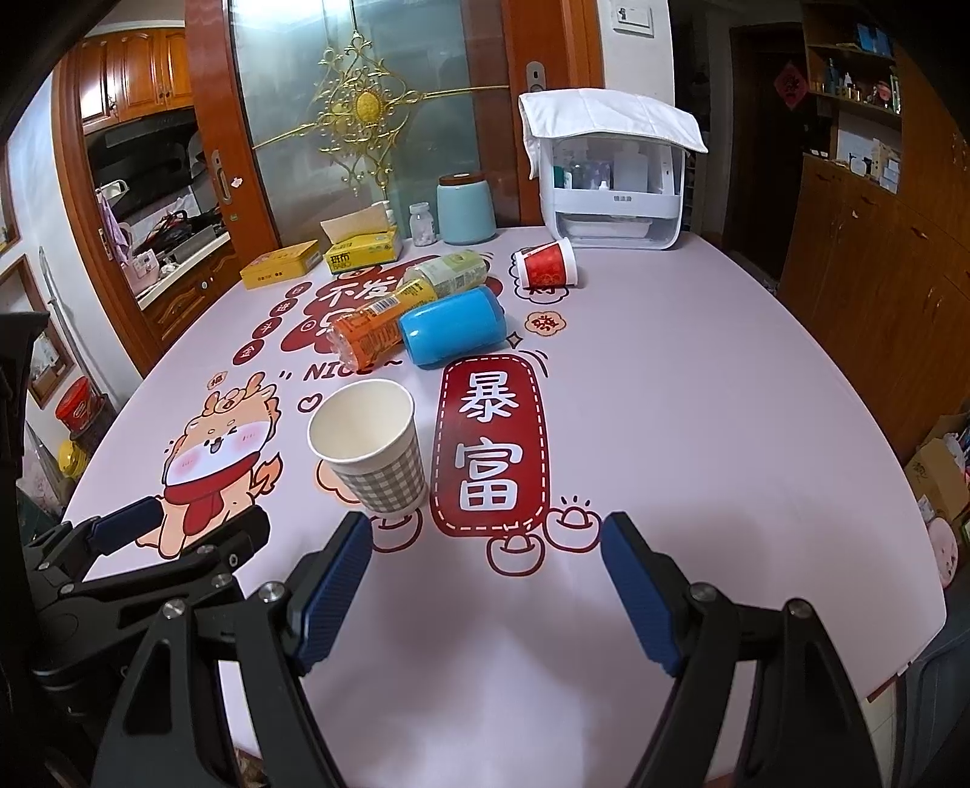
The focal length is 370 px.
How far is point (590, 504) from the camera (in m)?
0.262
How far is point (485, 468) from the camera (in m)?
0.294
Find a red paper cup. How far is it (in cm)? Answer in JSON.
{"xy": [547, 267], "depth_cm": 46.3}
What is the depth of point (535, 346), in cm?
40.3
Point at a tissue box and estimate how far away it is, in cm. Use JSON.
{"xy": [284, 263], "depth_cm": 65.6}
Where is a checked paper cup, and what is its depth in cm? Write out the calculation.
Position in the image: (362, 430)
Edges: (354, 382), (375, 512)
Apparent size = sqrt((375 - 354)**2 + (512 - 382)**2) = 132 px
Physical size ~ 9.4 cm
Distance from the camera = focal length * physical size / apparent size = 370 * 9.4 / 132 = 26.3 cm
